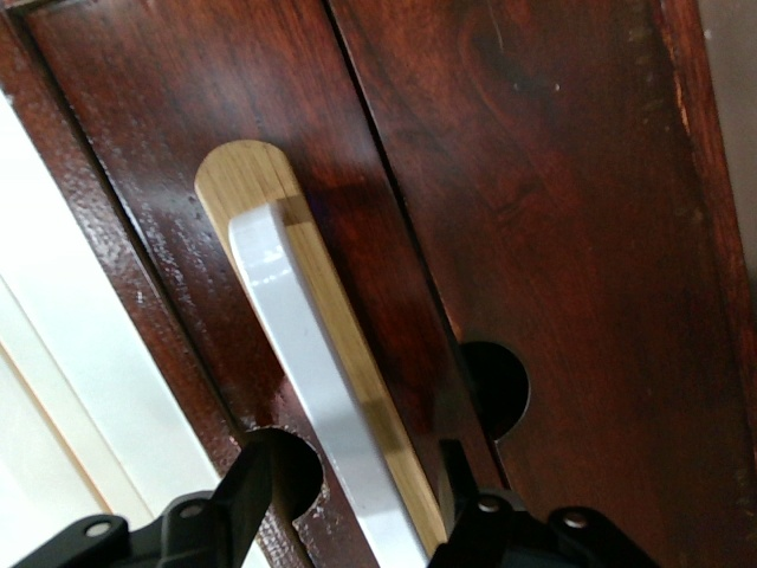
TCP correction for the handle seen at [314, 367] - Left: 0.2 inches / up: 1.5 inches
